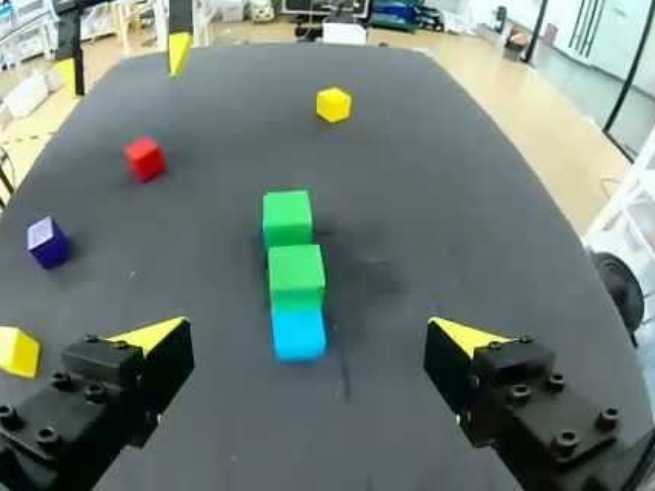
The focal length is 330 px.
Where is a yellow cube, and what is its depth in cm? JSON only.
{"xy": [332, 100], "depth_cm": 37.9}
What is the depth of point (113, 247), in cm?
24.4
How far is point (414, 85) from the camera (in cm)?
50.1
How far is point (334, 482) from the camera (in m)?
0.142
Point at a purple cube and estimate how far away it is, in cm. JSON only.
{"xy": [45, 239], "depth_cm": 20.3}
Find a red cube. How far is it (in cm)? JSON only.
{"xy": [145, 157], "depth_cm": 29.0}
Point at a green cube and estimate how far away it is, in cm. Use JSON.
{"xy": [295, 265], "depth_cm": 18.1}
